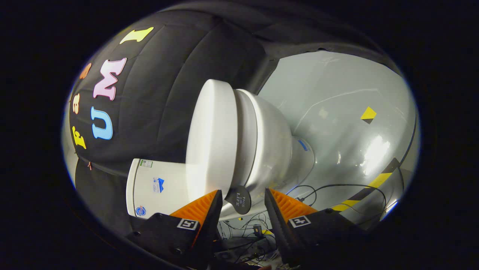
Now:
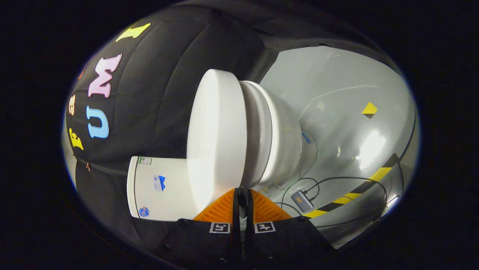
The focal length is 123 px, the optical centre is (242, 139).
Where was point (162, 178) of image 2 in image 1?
[161, 181]
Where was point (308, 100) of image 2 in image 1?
[307, 107]
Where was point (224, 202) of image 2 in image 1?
[203, 202]
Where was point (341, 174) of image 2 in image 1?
[339, 181]
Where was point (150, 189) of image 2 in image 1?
[149, 190]
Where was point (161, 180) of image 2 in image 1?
[160, 183]
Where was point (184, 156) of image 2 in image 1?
[183, 161]
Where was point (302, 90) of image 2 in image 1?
[301, 97]
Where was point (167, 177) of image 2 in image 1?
[165, 180]
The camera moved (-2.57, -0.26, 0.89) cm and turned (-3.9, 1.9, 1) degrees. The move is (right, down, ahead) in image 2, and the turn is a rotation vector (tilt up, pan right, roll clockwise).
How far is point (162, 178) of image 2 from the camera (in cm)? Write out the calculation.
In image 1: (161, 181)
Lens distortion: too large to triangulate
Estimated depth: about 38.4 cm
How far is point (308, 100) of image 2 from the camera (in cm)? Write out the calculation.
In image 1: (307, 107)
Lens distortion: too large to triangulate
Estimated depth: about 47.9 cm
